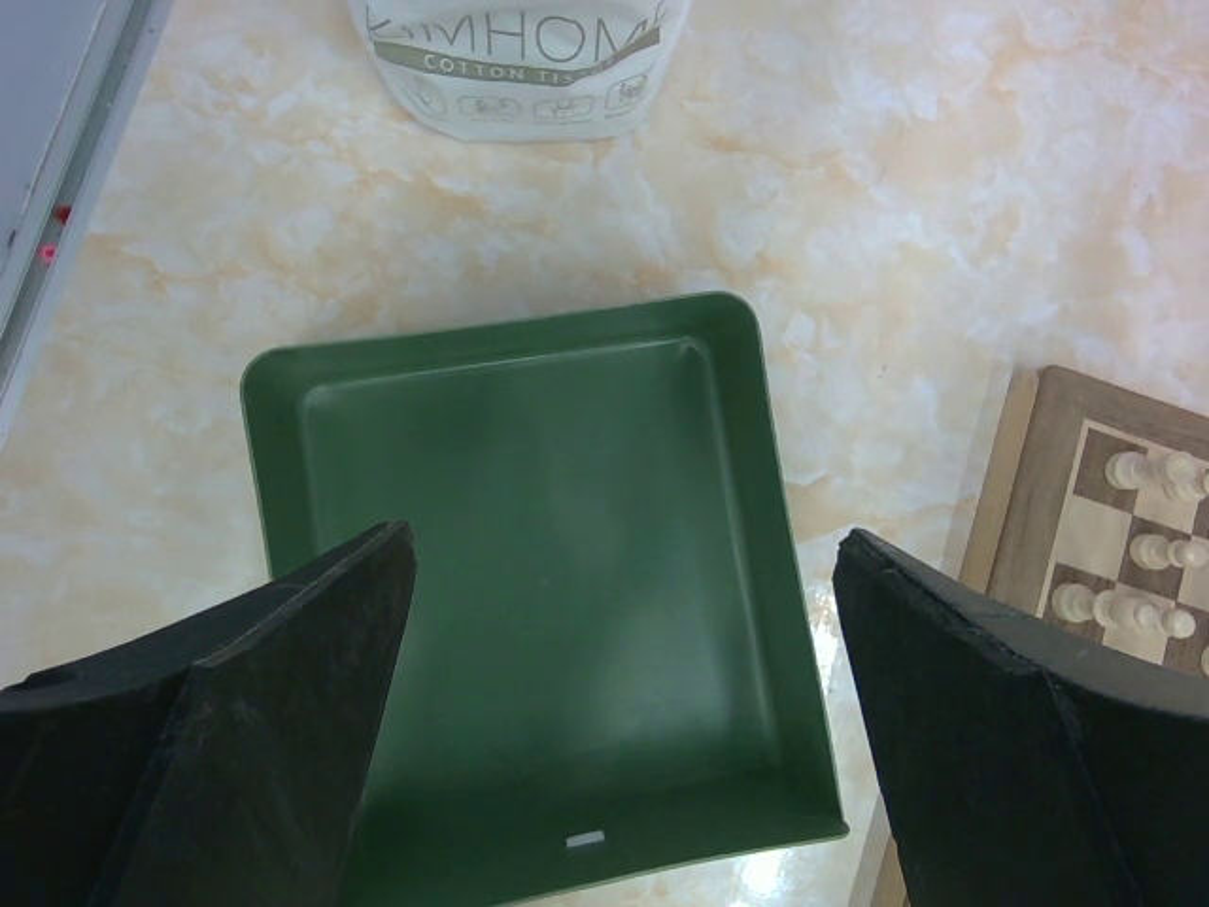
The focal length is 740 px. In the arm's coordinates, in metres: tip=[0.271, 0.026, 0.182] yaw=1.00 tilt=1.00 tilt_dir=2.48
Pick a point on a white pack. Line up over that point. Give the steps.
White pack: at (488, 70)
Where the gripper would land: (567, 547)
Error right in the picture ≈ -0.033 m
Error up in the picture ≈ 0.170 m
Picture right, in the arm's axes = (cos(yaw), sin(yaw)) = (cos(1.00), sin(1.00)) = (0.540, 0.841)
Picture up, in the arm's axes = (-sin(yaw), cos(yaw)) = (-0.841, 0.540)
Move = error right · picture right + error up · picture up = -0.033 · (0.540, 0.841) + 0.170 · (-0.841, 0.540) = (-0.161, 0.064) m
New position = tip + move = (0.271, 0.026) + (-0.161, 0.064) = (0.110, 0.090) m
Distance to move = √((-0.161)² + 0.064²) = 0.173 m
Lined up before the move (within 0.02 m)? 0.173 ≥ 0.02, so no
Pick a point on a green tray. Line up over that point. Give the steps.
Green tray: at (607, 717)
Where the gripper would land: (567, 547)
Error right in the picture ≈ 0.018 m
Error up in the picture ≈ -0.070 m
Picture right, in the arm's axes = (cos(yaw), sin(yaw)) = (cos(1.00), sin(1.00)) = (0.540, 0.841)
Picture up, in the arm's axes = (-sin(yaw), cos(yaw)) = (-0.841, 0.540)
Move = error right · picture right + error up · picture up = 0.018 · (0.540, 0.841) + (-0.070) · (-0.841, 0.540) = (0.069, -0.023) m
New position = tip + move = (0.271, 0.026) + (0.069, -0.023) = (0.340, 0.003) m
Distance to move = √(0.069² + (-0.023)²) = 0.073 m
Lined up before the move (within 0.02 m)? 0.073 ≥ 0.02, so no
